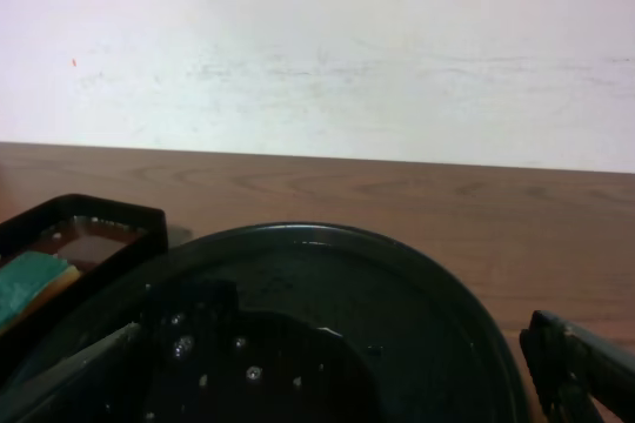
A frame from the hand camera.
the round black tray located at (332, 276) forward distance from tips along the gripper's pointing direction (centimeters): 23.9
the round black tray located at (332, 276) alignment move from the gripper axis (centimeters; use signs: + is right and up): [0.3, -14.2]
